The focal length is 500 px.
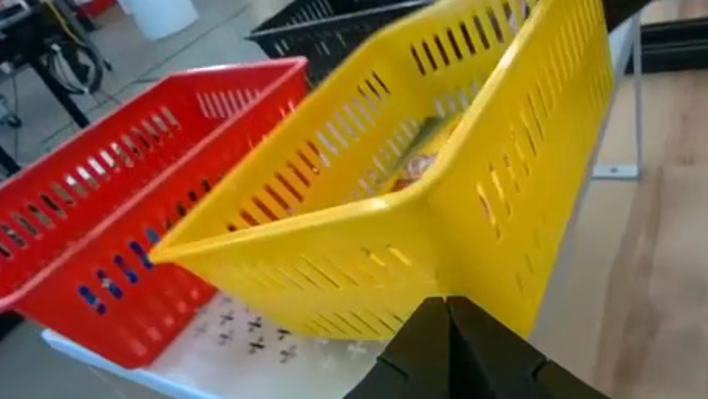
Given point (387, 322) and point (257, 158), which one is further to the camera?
point (257, 158)

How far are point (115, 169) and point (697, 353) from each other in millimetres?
320

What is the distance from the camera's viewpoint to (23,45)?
9.225ft

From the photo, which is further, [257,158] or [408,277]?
[257,158]

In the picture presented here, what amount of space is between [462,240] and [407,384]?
4.8cm

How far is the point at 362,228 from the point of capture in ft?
0.35

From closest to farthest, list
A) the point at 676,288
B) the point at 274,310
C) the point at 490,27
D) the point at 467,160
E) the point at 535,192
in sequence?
the point at 467,160
the point at 535,192
the point at 274,310
the point at 490,27
the point at 676,288

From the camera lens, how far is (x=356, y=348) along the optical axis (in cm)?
16.1

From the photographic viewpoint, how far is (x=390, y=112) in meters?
0.23

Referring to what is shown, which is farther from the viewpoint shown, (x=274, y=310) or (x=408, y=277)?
(x=274, y=310)

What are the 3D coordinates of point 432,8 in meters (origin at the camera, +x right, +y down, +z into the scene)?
(0.034, -0.081, 0.216)

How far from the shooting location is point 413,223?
10.1cm

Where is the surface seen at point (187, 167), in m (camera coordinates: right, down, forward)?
(-0.061, -0.011, 0.192)

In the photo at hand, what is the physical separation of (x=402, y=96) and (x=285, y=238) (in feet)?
0.43

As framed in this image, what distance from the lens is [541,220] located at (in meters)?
0.14

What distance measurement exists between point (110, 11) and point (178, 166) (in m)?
6.05

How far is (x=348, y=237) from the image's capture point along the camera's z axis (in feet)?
0.36

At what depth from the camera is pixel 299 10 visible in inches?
14.47

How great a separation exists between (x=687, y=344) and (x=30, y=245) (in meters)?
0.33

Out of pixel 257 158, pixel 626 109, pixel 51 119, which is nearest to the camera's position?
pixel 257 158

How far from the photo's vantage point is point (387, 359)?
0.240 feet

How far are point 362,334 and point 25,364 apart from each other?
2.33m

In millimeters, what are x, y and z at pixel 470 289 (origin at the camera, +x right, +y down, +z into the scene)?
(28, 21, 115)
